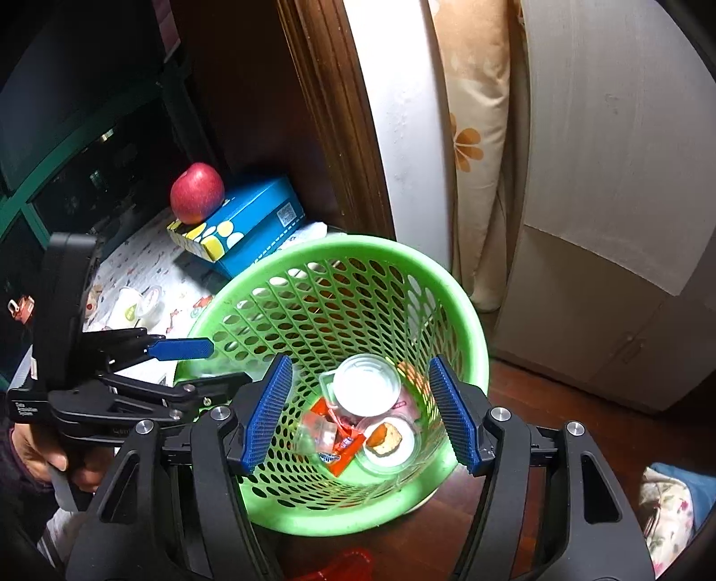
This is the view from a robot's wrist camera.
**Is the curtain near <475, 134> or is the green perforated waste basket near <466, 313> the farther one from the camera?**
The curtain

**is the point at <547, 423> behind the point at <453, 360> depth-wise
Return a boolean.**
True

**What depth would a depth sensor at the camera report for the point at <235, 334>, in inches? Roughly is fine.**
11 inches

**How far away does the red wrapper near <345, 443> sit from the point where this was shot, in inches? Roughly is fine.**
13 inches

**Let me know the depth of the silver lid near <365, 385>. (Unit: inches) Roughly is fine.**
15 inches

